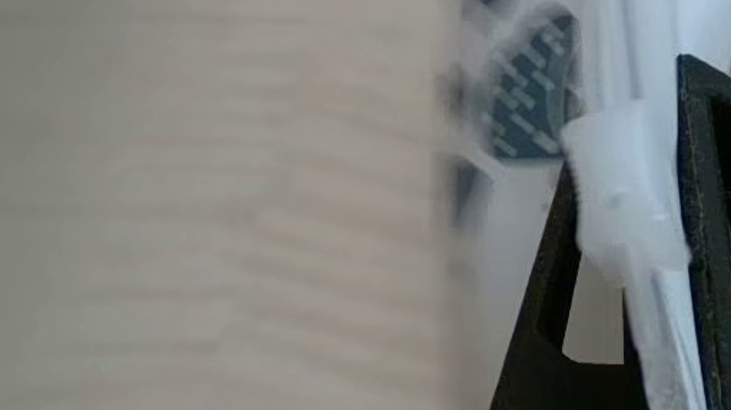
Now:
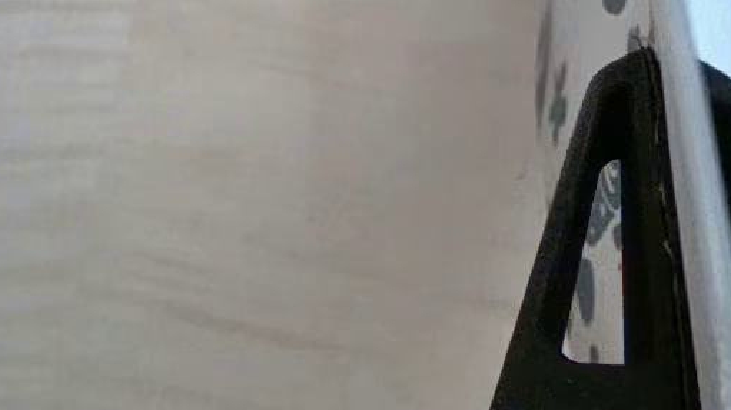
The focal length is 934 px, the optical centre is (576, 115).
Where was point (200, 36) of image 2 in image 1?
out of view
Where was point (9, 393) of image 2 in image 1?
[237, 168]
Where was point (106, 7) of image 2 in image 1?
out of view
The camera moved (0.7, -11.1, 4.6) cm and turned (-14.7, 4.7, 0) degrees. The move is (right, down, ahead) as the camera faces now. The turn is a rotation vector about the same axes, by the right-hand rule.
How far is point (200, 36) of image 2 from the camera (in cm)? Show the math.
In image 1: out of view, so can't triangulate
Depth ~ 23.9 cm
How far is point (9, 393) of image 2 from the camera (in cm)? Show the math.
In image 1: (237, 168)
Lens distortion: small
Corrected for the turn = (237, 168) rotated by (14.7, -4.7, 0) degrees = (140, -77)
Parallax in y = -77 - 393 = -470 px
Pixels from centre = -77 - 115 = -192 px
Depth = (focal length * move down - pixels from centre * move ahead) / parallax = (934 * (-11.1) - (-192) * 4.6) / (-470) = (-10367.4 - (-883.2)) / (-470) = -9484.2 / (-470) = 20.2 cm
